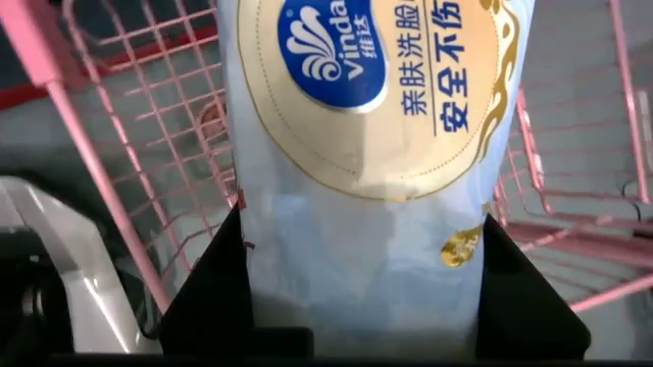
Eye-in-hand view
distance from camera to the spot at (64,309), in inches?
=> 25 in
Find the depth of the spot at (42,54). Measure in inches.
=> 6 in
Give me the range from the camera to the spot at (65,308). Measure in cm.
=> 64 cm
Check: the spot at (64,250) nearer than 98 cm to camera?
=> Yes
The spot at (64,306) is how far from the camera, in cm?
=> 64 cm
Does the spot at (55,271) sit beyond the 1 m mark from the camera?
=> No
